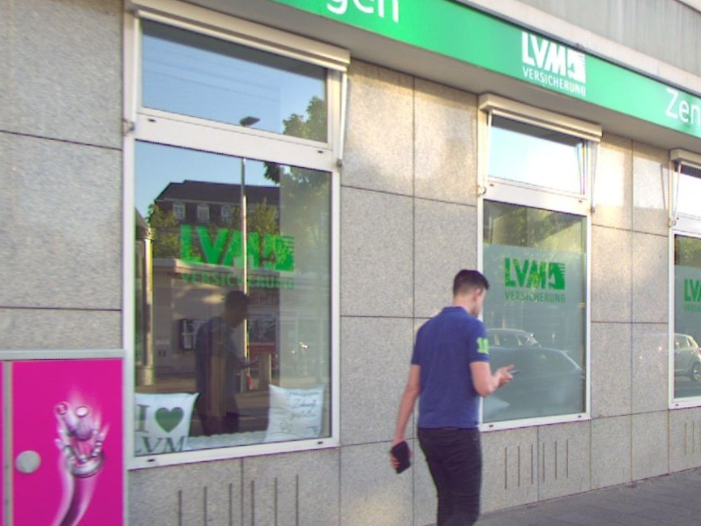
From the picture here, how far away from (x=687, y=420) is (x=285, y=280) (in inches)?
183

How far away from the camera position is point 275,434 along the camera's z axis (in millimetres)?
5350

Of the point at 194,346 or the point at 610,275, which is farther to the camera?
the point at 194,346

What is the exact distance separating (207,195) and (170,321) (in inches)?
305

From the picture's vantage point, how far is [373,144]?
229 inches

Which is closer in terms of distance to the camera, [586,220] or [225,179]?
[586,220]

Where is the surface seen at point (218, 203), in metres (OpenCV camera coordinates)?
(-1.83, -0.80, 11.78)

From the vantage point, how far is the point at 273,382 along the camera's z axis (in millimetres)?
5348

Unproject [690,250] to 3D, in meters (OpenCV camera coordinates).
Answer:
(4.13, -0.17, 9.44)

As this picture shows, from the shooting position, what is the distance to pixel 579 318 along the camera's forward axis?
23.9ft

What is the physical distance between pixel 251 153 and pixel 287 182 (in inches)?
38.3

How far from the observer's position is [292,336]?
6.04 metres

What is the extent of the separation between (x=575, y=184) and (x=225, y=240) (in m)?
3.73

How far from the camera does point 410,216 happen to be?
19.5 feet

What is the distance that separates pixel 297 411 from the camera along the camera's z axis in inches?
210

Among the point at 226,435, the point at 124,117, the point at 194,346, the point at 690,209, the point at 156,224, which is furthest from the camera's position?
the point at 194,346

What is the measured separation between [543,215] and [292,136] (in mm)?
3240

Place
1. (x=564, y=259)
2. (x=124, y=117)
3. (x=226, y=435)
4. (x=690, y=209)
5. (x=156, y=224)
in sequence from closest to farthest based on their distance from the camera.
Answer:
1. (x=124, y=117)
2. (x=226, y=435)
3. (x=564, y=259)
4. (x=690, y=209)
5. (x=156, y=224)

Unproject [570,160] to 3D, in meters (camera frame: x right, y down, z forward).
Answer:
(2.08, -0.93, 7.51)

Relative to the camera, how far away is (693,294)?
8245 millimetres

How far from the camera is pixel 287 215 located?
6.17m

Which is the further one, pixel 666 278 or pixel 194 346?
pixel 194 346

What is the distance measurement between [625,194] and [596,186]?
547mm
